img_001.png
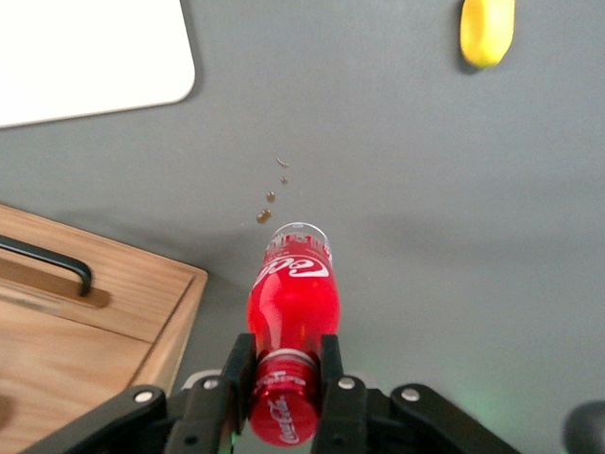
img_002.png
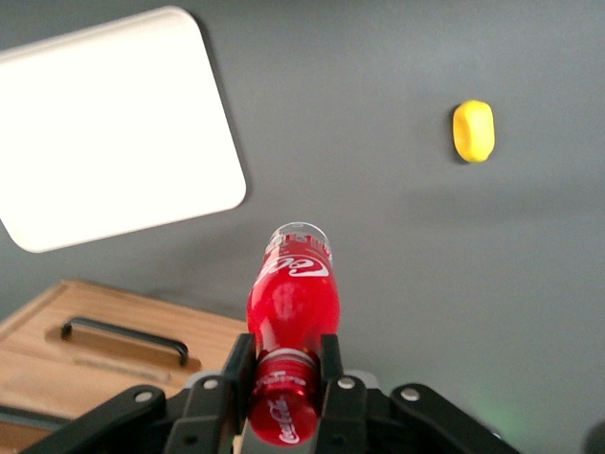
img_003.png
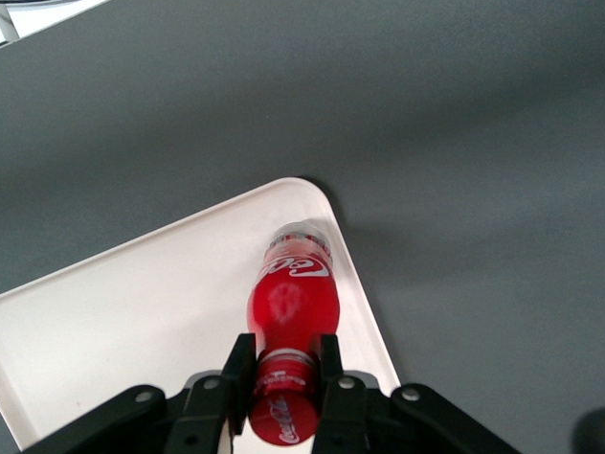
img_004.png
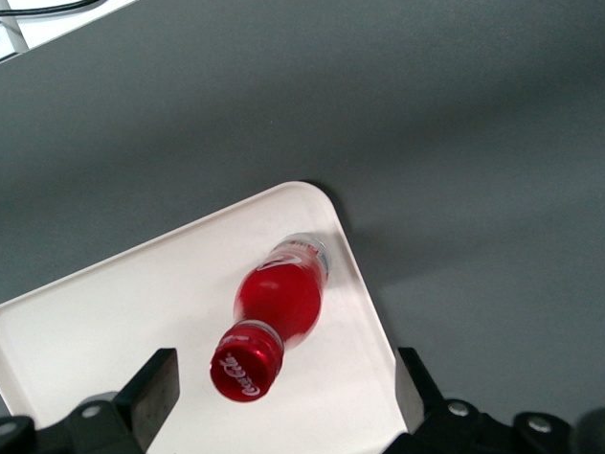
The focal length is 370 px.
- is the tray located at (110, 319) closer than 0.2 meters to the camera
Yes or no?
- no
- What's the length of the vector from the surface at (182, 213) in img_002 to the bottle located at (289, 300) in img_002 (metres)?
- 0.42 meters
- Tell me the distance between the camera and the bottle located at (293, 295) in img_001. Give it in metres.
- 0.18 meters
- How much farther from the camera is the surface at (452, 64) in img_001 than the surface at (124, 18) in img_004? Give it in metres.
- 0.11 meters
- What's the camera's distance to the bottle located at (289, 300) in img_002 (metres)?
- 0.18 meters
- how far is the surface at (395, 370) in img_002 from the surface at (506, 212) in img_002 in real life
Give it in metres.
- 0.34 meters
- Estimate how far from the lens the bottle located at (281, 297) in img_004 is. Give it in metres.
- 0.20 meters
